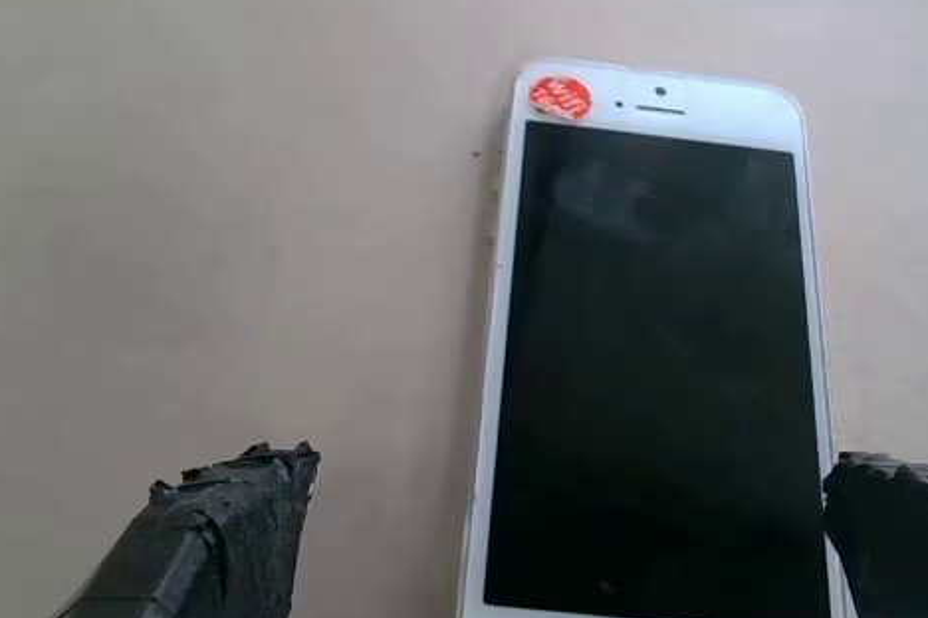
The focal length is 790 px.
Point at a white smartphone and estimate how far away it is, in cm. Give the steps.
Position in the image: (657, 399)
Edge pixels: (482, 389), (829, 425)
Apparent span = √((829 − 482)² + (425 − 389)²) = 349 px
True span ≈ 5.4 cm
Distance = focal length × true span ÷ apparent span = 790 × 5.4 ÷ 349 = 12.2 cm
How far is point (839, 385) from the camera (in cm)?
12.8
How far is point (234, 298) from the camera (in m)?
0.12
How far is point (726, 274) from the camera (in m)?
0.13
